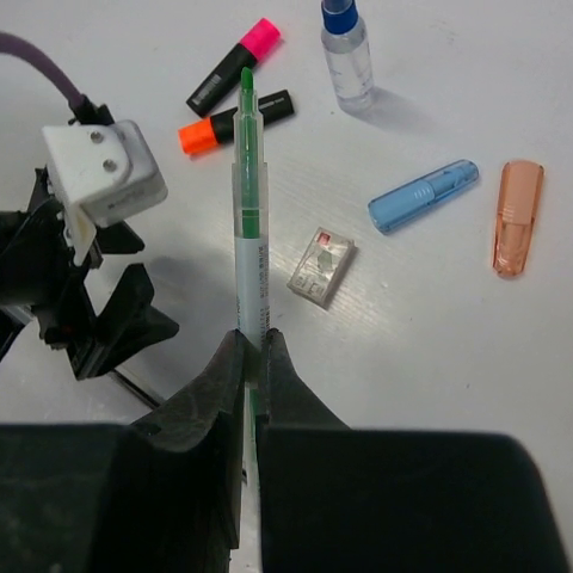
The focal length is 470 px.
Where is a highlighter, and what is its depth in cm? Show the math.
Pixel: (262, 36)
Opposite edges: (192, 108), (274, 26)
Size in pixels = √((274 - 192)² + (108 - 26)²) = 116 px
Physical size ≈ 10.4 cm
Distance from the camera = focal length · physical size / size in pixels = 470 · 10.4 / 116 = 42.1 cm
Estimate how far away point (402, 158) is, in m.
0.374
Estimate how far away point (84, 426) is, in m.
0.034
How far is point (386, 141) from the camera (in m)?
0.381
